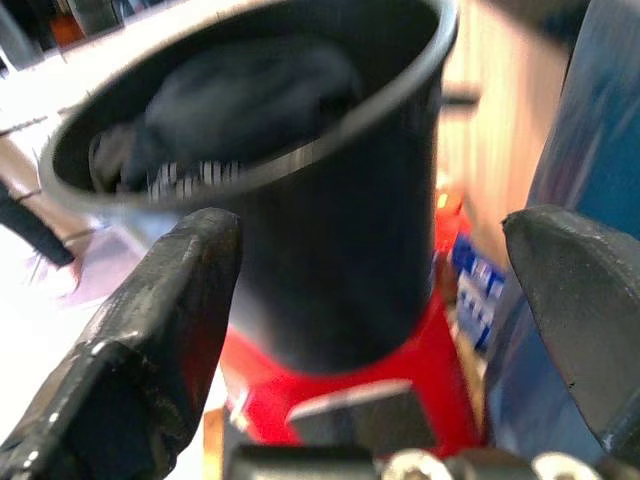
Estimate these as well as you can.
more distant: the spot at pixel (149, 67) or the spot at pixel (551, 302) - The spot at pixel (149, 67).
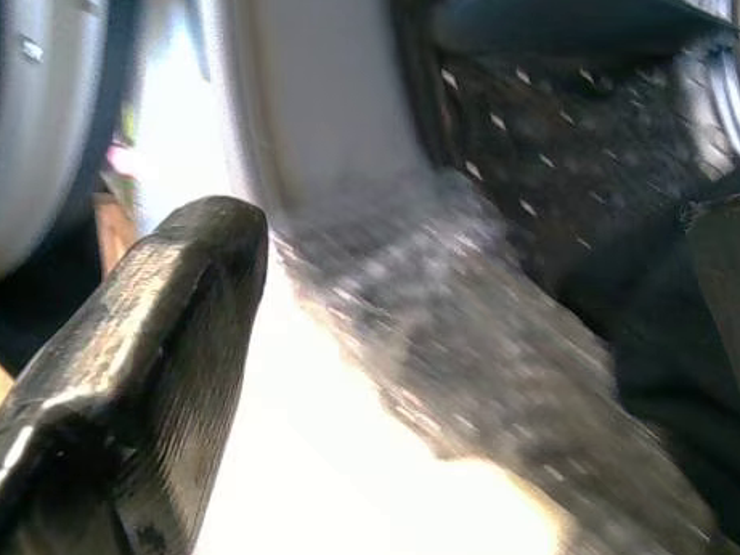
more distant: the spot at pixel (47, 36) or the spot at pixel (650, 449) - The spot at pixel (47, 36).
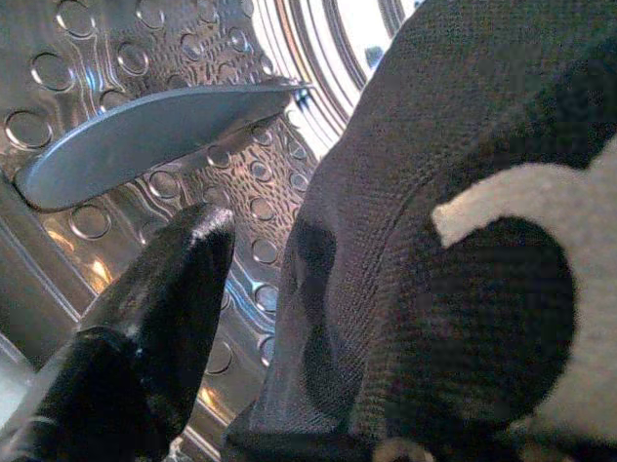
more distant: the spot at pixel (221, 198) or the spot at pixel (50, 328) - The spot at pixel (221, 198).
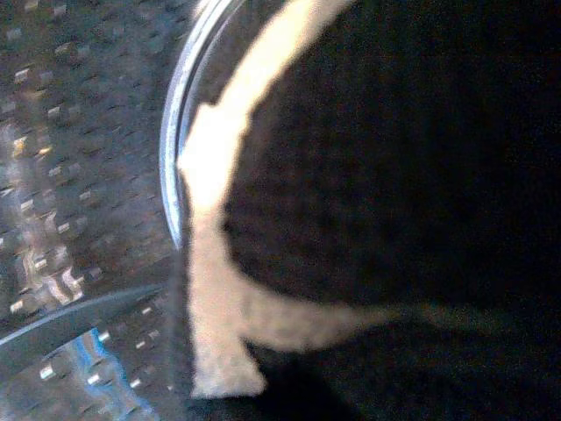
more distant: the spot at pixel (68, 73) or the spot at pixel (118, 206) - The spot at pixel (118, 206).
